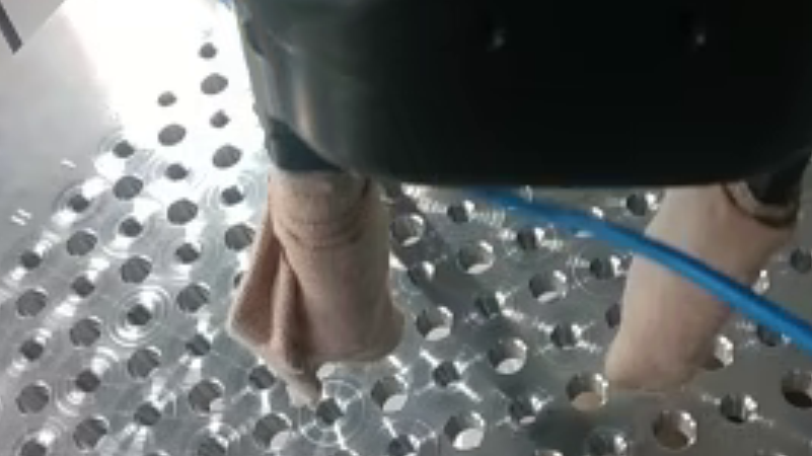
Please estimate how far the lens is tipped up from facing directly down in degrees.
about 36°
